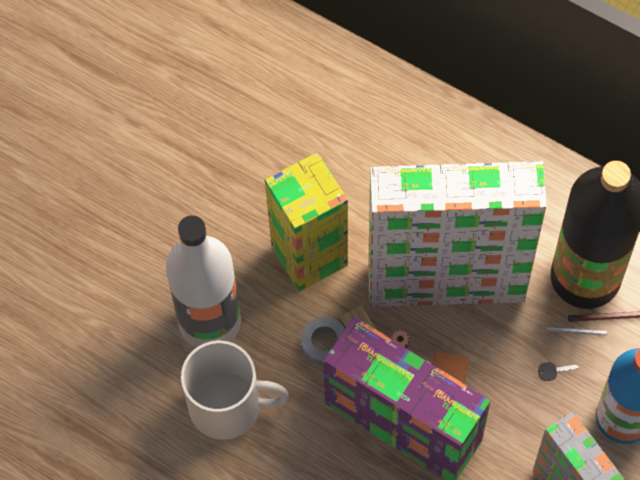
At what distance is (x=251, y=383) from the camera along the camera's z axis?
2442 millimetres

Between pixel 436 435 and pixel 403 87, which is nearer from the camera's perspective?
pixel 436 435

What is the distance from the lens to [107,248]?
2.529 m

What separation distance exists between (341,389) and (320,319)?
14.2cm

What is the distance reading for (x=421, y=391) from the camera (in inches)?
89.89

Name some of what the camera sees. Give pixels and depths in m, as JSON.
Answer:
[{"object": "box", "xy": [404, 400], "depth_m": 2.280}, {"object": "bottle", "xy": [597, 236], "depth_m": 2.276}]

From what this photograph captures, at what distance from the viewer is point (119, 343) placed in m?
2.483

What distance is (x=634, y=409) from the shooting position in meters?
2.299

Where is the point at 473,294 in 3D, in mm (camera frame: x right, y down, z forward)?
(185, 66, 2464)

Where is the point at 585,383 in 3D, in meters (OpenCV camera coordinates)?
(0.319, 0.172, 2.455)

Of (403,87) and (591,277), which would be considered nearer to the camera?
(591,277)

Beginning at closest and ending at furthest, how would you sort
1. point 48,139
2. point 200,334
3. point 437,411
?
point 437,411 → point 200,334 → point 48,139

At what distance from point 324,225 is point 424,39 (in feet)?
1.569

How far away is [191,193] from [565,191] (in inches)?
18.38

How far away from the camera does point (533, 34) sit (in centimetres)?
255.2

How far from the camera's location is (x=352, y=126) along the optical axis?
2586 mm

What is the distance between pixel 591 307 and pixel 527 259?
6.54 inches

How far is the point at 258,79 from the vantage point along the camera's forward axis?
102.84 inches
